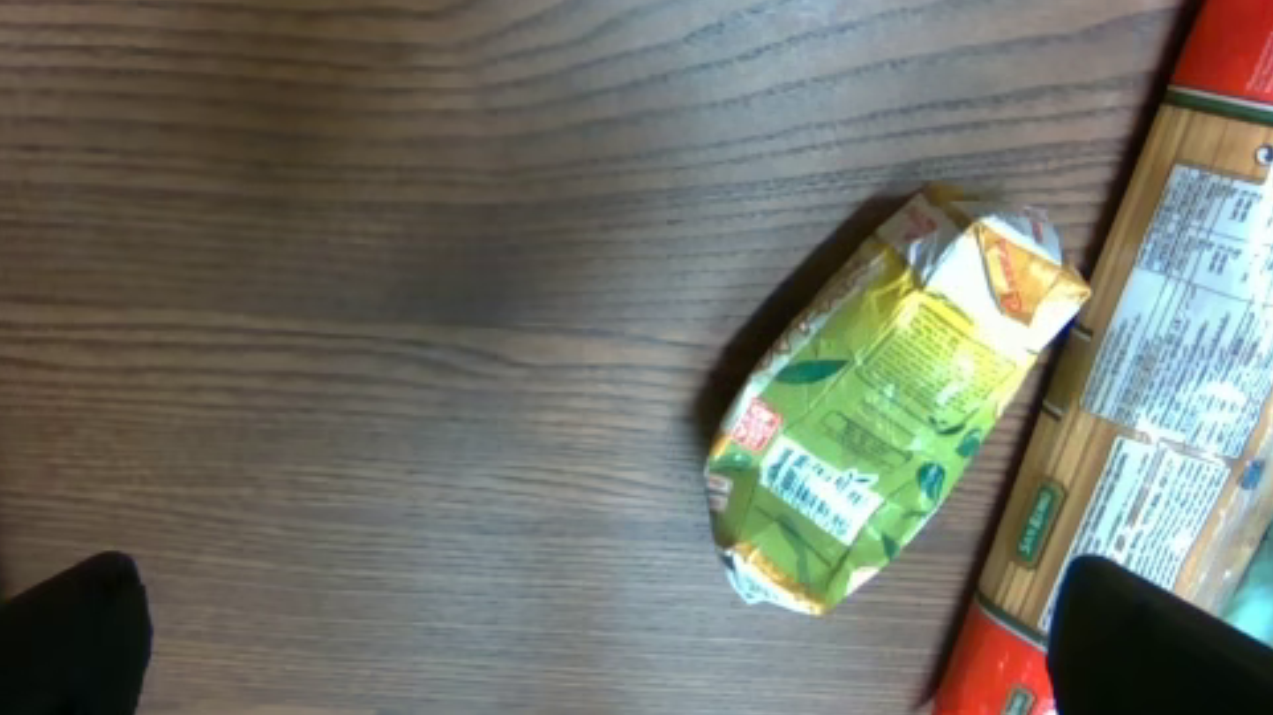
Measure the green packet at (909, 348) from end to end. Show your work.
Actual span ≈ 13.7 cm
Edge pixels: (738, 591), (1009, 208)
Apparent span = sqrt((1009 - 738)^2 + (591 - 208)^2) = 469 px
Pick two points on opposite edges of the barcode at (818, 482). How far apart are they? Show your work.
Actual span ≈ 3.4 cm
Edge pixels: (777, 451), (866, 517)
Apparent span = sqrt((866 - 777)^2 + (517 - 451)^2) = 111 px
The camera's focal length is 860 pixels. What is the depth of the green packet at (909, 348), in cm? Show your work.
Depth = focal length * actual span / apparent span = 860 * 13.7 / 469 = 25.1 cm
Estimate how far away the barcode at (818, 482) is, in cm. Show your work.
Depth = focal length * actual span / apparent span = 860 * 3.4 / 111 = 26.3 cm
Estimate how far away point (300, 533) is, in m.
0.313
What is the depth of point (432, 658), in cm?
33.2
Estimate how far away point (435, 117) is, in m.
0.265
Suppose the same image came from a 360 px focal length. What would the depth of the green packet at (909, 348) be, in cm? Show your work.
Depth = focal length * actual span / apparent span = 360 * 13.7 / 469 = 10.5 cm
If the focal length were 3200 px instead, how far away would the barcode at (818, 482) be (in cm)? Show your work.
Depth = focal length * actual span / apparent span = 3200 * 3.4 / 111 = 98.0 cm
